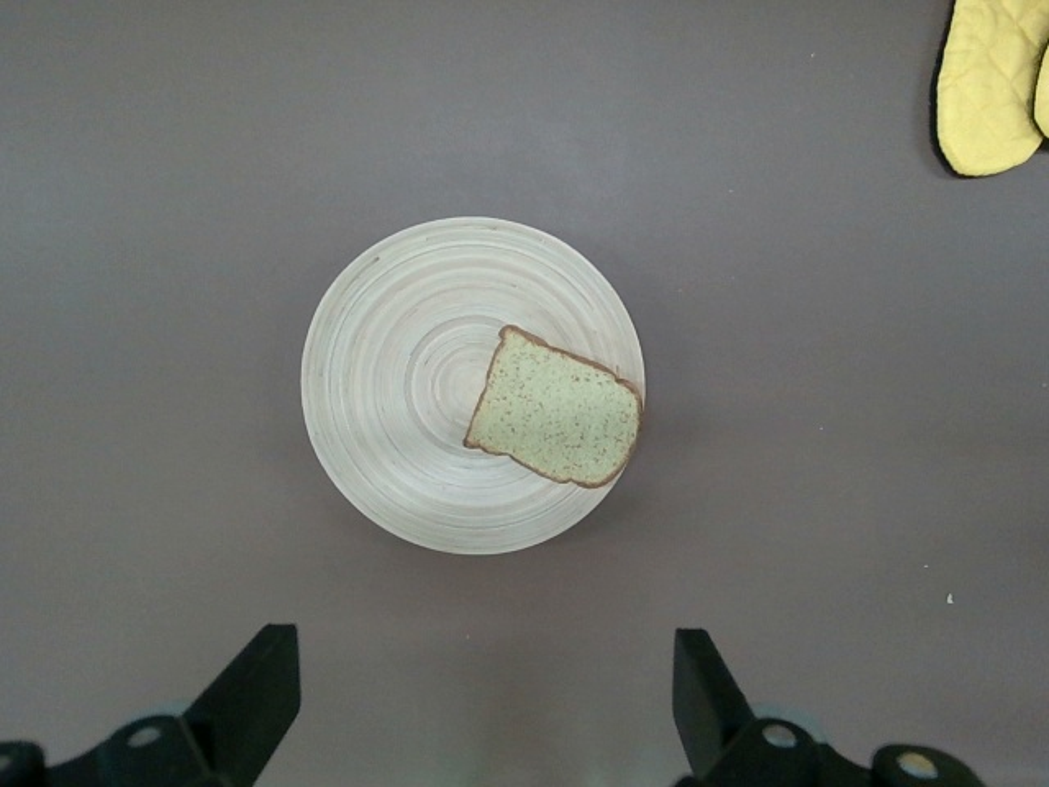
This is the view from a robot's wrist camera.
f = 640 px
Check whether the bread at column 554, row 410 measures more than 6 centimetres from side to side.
yes
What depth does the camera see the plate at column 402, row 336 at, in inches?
roughly 22.2 inches
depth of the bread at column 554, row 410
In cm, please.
roughly 54.9 centimetres
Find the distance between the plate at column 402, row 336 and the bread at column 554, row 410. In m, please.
roughly 0.150 metres
